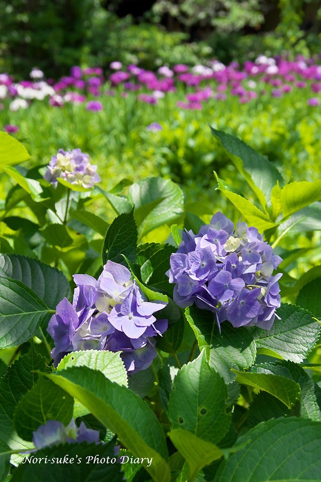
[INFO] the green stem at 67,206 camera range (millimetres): 1245
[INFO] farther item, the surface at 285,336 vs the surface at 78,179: surface at 78,179
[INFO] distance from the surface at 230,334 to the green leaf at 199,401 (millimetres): 125
